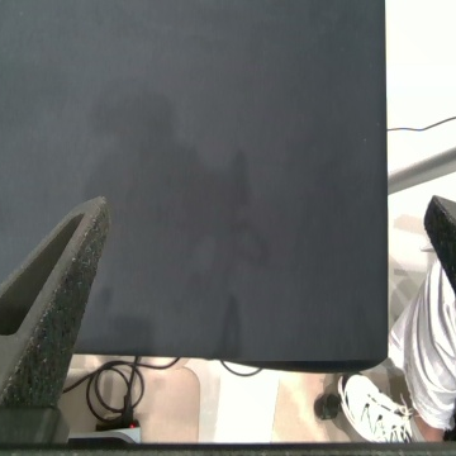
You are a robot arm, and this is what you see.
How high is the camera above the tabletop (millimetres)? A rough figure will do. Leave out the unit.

333

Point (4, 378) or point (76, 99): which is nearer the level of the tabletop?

point (76, 99)

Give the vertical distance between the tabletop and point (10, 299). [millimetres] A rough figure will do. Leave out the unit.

237

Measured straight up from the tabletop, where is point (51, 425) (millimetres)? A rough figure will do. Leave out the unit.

261

